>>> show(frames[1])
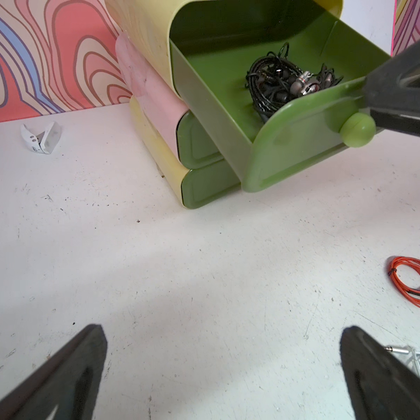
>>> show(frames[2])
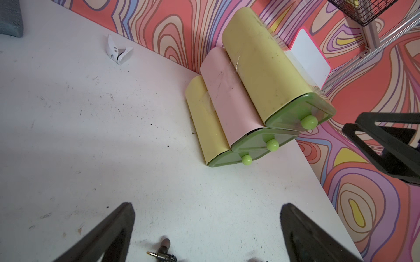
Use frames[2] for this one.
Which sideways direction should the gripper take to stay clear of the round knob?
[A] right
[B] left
[B] left
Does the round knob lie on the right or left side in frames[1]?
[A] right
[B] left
[A] right
